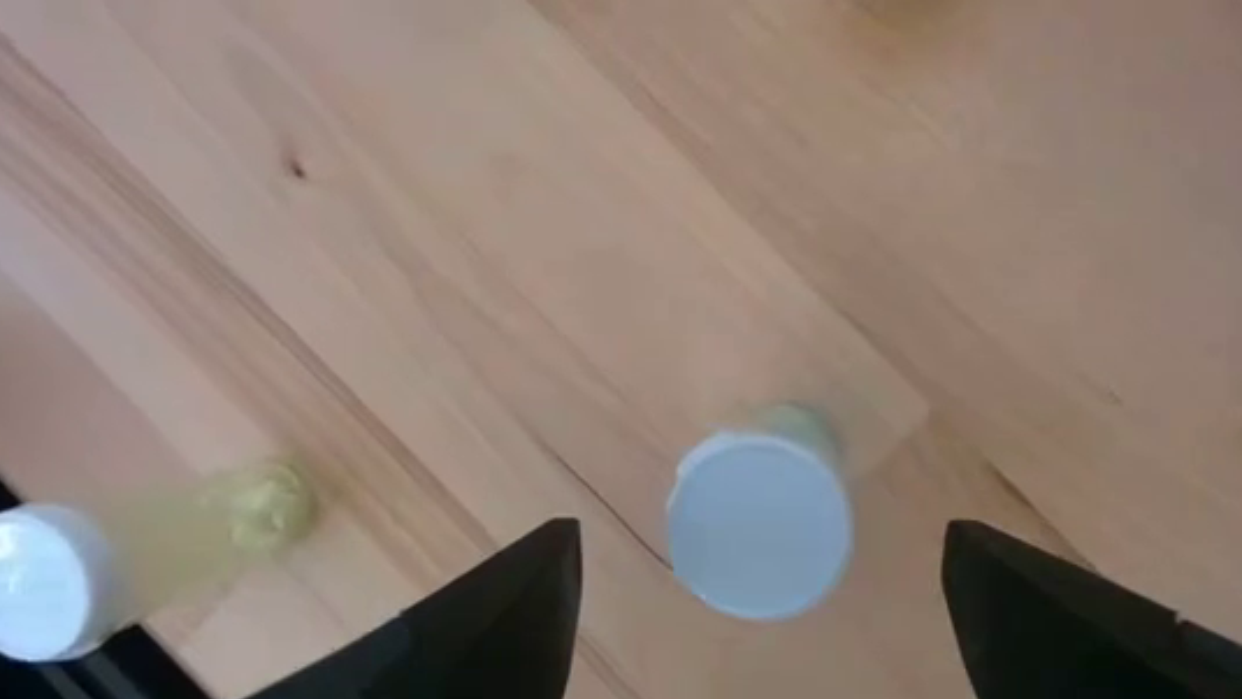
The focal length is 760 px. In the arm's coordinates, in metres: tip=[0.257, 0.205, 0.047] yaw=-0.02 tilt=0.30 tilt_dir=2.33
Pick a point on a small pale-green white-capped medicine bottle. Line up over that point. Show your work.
Small pale-green white-capped medicine bottle: pixel (760, 521)
Going straight down, the gripper lands at: (774, 546)
Error right in the image ≈ -0.002 m
Error up in the image ≈ 0.005 m
Image right, in the arm's axes = (cos(yaw), sin(yaw)) = (cos(-0.02), sin(-0.02)) = (1.000, -0.020)
Image up, in the arm's axes = (-sin(yaw), cos(yaw)) = (0.020, 1.000)
Move = error right · image right + error up · image up = -0.002 · (1.000, -0.020) + 0.005 · (0.020, 1.000) = (-0.002, 0.005) m
Target = tip + move = (0.257, 0.205) + (-0.002, 0.005) = (0.255, 0.210) m
Length of the move = √((-0.002)² + 0.005²) = 0.005 m
Lined up to begin with (within 0.02 m)? 0.005 < 0.02, so yes
